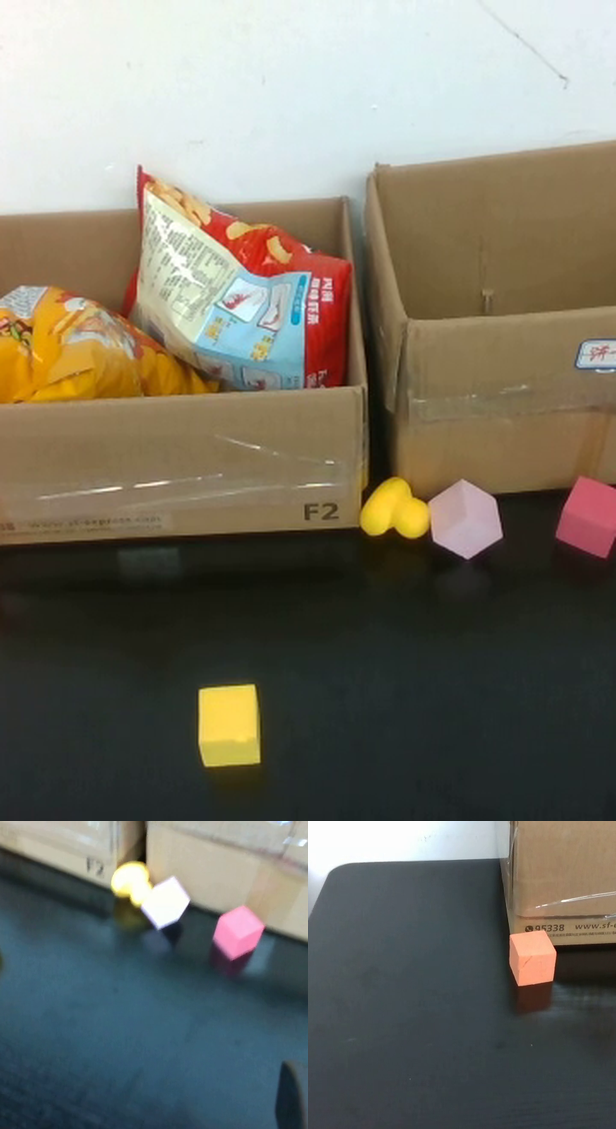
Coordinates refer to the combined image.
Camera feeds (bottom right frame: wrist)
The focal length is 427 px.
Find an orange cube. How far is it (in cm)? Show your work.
Pixel: (533, 958)
Endpoints: (529, 931), (536, 984)
Apparent size = sqrt((536 - 529)^2 + (984 - 931)^2) = 53 px
Physical size: about 5.2 cm
Distance = focal length * physical size / apparent size = 427 * 5.2 / 53 = 41.9 cm
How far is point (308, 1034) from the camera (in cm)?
36.8
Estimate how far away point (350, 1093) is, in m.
0.32
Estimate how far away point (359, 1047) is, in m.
0.36
